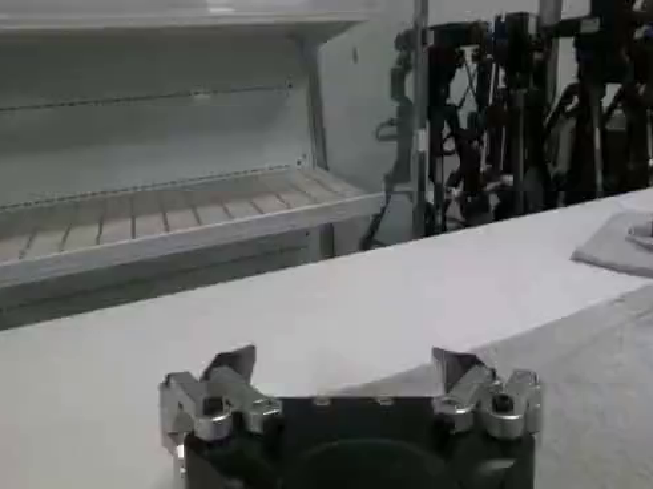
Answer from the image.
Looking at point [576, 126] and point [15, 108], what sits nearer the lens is point [15, 108].
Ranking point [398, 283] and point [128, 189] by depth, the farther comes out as point [128, 189].
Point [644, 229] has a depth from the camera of 18.6 in.
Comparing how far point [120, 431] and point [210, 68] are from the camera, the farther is point [210, 68].
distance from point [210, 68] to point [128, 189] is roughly 13.8 in
